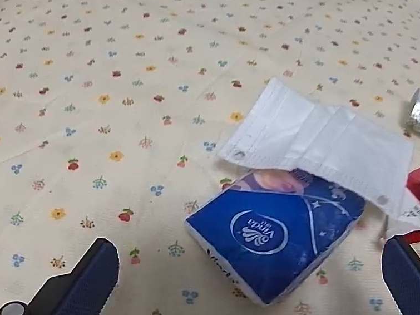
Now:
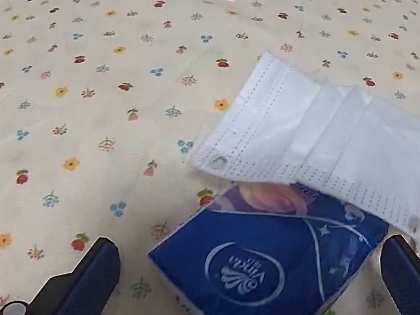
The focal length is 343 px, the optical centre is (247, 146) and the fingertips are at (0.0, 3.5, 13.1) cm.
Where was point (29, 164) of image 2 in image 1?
[78, 155]
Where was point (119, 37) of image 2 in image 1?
[149, 58]
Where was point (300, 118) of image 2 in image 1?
[299, 128]
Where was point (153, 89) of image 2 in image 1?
[181, 102]
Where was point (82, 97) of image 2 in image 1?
[123, 105]
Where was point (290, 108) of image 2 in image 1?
[291, 120]
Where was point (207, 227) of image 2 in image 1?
[231, 201]
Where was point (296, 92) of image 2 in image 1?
[296, 109]
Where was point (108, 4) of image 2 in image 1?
[136, 28]
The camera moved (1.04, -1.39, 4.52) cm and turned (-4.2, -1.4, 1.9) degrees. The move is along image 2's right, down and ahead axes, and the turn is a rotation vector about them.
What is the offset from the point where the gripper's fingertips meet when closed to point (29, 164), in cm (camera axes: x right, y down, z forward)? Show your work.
Same point in image 1: (78, 155)
Lens distortion: too large to triangulate
Depth by eye ≈ 14.0 cm
Right of the camera ≈ -10.4 cm
Down from the camera ≈ 0.9 cm
From the fingertips = (right, down, depth) − fingertips = (-10.4, 0.9, 14.0) − (0.0, 3.5, 13.1) = (-10.4, -2.6, 0.9) cm
If I closed now, would that point be between the fingertips? no
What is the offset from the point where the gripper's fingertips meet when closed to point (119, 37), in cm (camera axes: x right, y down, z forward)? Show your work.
Same point in image 1: (149, 58)
Lens distortion: too large to triangulate
Depth by eye ≈ 20.6 cm
Right of the camera ≈ -8.4 cm
Down from the camera ≈ -7.1 cm
From the fingertips = (right, down, depth) − fingertips = (-8.4, -7.1, 20.6) − (0.0, 3.5, 13.1) = (-8.4, -10.6, 7.5) cm
If I closed now, would that point be between the fingertips? no
